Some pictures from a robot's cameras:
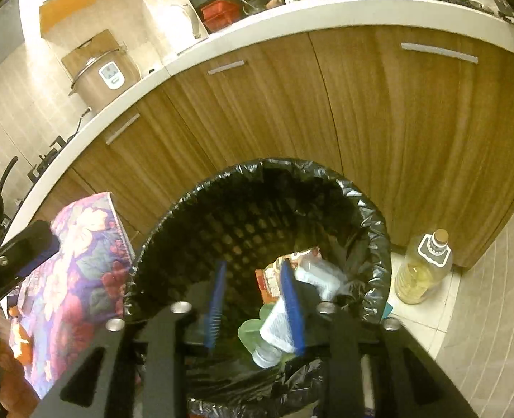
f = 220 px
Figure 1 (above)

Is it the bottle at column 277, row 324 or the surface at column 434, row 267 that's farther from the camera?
The surface at column 434, row 267 sits farther back.
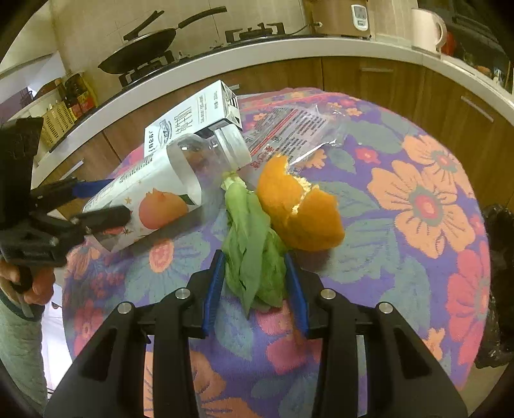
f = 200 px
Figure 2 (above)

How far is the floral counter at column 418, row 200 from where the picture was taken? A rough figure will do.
Its depth is about 137 millimeters.
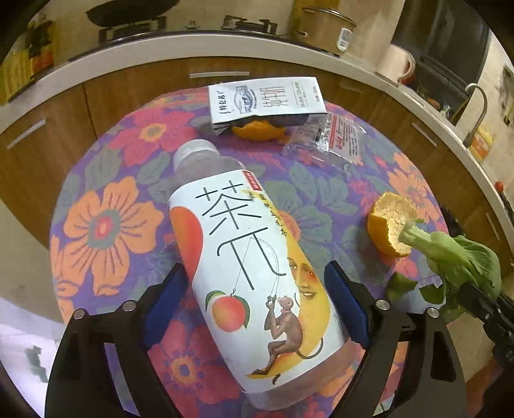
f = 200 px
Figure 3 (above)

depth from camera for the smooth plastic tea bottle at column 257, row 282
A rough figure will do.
The smooth plastic tea bottle at column 257, row 282 sits about 80 millimeters away.
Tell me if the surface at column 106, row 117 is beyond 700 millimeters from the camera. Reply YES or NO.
NO
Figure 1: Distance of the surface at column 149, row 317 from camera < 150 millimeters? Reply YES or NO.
NO
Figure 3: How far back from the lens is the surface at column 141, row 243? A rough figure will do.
141 millimeters or so.
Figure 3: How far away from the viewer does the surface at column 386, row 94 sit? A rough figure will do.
About 626 millimeters from the camera.
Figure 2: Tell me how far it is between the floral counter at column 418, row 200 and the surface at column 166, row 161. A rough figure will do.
Approximately 218 millimeters.
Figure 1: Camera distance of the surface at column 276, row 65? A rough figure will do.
I'd say 418 millimeters.
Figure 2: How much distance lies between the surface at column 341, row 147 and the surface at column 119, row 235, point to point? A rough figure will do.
The distance is about 246 millimeters.
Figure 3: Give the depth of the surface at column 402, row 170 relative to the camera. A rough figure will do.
I'd say 285 millimeters.
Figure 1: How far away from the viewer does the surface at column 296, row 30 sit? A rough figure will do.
Close to 313 millimeters.
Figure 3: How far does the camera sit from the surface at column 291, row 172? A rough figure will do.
217 millimeters, roughly.
